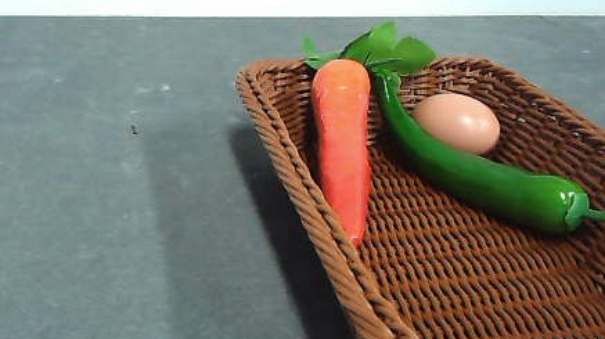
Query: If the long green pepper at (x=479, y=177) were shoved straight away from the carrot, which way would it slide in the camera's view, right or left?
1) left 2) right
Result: 2
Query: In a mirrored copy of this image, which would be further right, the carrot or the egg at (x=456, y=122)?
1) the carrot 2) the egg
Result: 1
